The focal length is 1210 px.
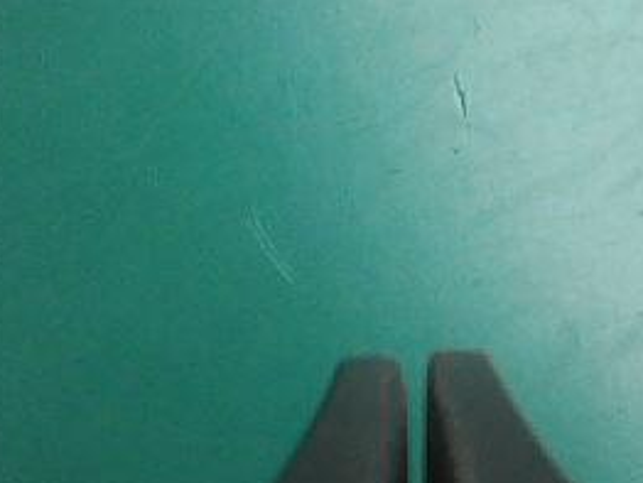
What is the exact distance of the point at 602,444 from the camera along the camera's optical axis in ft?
0.823

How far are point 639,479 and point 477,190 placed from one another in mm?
68

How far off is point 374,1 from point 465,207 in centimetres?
5.0

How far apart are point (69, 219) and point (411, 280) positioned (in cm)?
7.5

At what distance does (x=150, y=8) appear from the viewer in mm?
271

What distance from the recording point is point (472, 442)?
0.098m

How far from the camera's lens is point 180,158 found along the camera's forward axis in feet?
0.877

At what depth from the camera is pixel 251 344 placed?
0.262 metres

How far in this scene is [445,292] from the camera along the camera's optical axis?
0.845ft

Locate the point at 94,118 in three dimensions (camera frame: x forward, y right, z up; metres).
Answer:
(0.271, -0.050, 0.027)

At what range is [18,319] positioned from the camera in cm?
26.9

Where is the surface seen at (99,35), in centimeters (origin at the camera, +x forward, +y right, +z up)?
(27.2, -5.0, 4.6)

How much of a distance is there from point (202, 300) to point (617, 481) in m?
0.094

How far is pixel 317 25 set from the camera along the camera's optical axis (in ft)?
0.873

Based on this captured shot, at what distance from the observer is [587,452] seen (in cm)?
25.1

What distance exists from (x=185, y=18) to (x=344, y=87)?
3.9 centimetres

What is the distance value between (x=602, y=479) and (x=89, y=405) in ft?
0.353

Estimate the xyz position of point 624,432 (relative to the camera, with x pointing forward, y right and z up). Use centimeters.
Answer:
(25.0, 6.2, -3.9)
